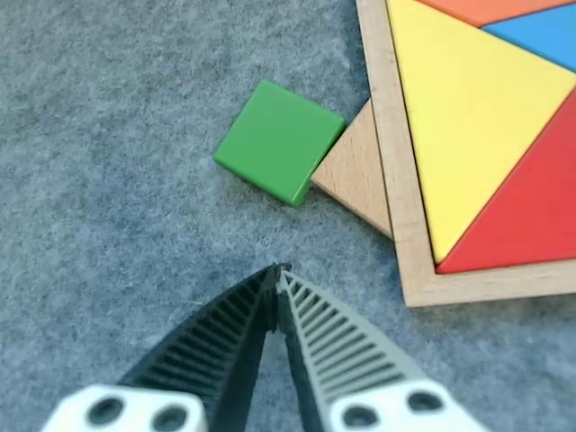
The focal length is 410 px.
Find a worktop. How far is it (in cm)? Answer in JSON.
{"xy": [109, 180], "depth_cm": 17.4}
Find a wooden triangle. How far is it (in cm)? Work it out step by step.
Location: (355, 172)
Endpoints: (311, 179), (382, 168)
Size in the image = √((382 − 311)² + (179 − 168)²) = 72 px
True size ≈ 2.4 cm
Distance = focal length × true size / size in the image = 410 × 2.4 / 72 = 13.7 cm
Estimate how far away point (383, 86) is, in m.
0.140
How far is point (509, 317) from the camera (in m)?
0.127
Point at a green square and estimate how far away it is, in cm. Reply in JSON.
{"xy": [280, 139], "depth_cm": 14.5}
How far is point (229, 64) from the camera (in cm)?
16.9
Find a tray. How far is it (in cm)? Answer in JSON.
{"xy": [395, 135], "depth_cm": 13.6}
